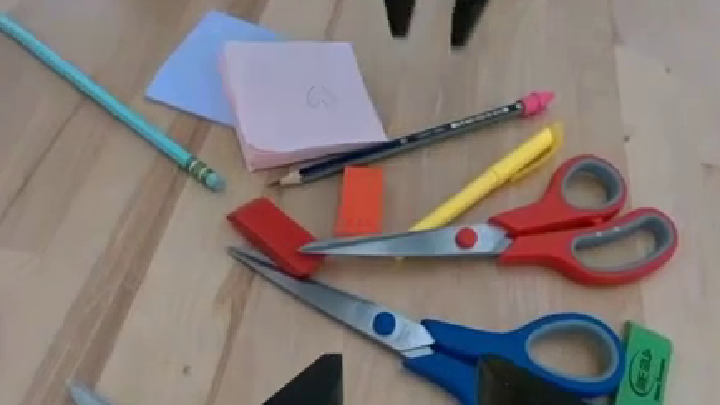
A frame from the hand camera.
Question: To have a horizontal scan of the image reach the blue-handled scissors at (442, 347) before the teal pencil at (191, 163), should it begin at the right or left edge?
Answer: right

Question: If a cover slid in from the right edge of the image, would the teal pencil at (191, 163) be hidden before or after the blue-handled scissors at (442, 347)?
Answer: after

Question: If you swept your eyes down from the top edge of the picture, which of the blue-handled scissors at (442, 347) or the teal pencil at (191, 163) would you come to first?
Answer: the teal pencil

